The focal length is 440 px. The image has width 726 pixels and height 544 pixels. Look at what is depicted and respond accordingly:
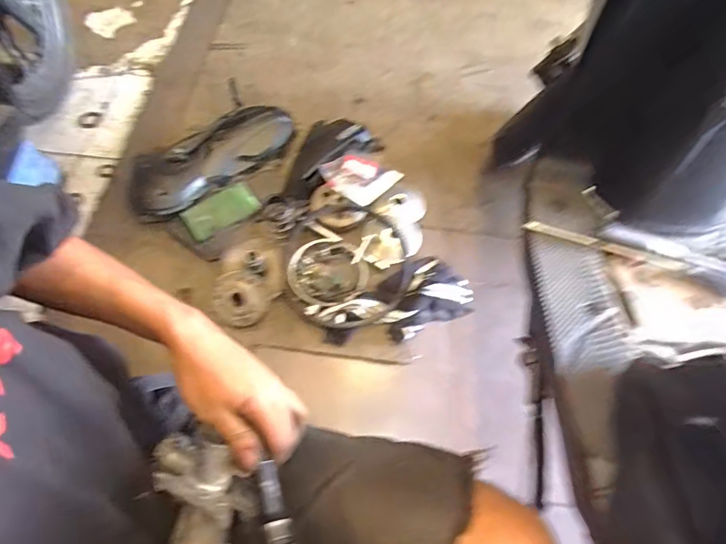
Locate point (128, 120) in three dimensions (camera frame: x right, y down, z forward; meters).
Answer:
(-0.664, -0.428, 1.198)

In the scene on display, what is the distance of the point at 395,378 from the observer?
894 mm

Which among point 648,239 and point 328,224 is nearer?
point 648,239

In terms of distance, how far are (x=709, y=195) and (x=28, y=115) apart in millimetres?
1453

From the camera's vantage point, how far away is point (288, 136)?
107.6cm

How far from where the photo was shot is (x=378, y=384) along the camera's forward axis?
35.29 inches

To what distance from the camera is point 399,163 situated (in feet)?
3.727

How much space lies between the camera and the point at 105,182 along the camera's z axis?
1.058 metres

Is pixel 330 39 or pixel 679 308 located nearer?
pixel 679 308

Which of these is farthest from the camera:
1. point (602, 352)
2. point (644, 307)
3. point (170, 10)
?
point (170, 10)

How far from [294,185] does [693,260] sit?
2.427 ft

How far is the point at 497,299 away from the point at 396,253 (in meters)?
0.235

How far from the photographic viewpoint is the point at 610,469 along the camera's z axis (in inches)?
17.29

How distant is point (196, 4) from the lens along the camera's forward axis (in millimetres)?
1374

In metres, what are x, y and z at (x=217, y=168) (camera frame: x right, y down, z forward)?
(-0.339, -0.240, 1.003)

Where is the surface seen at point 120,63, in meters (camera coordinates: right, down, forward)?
(-0.718, -0.617, 1.252)

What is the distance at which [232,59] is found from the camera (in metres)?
1.265

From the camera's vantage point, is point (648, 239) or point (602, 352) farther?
point (648, 239)

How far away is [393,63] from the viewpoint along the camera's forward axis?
50.97 inches

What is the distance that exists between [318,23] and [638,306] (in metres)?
1.220

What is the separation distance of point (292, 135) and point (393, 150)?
10.38 inches

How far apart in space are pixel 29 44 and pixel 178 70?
0.410m

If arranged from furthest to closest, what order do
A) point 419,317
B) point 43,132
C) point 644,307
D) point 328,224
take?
point 43,132, point 328,224, point 419,317, point 644,307
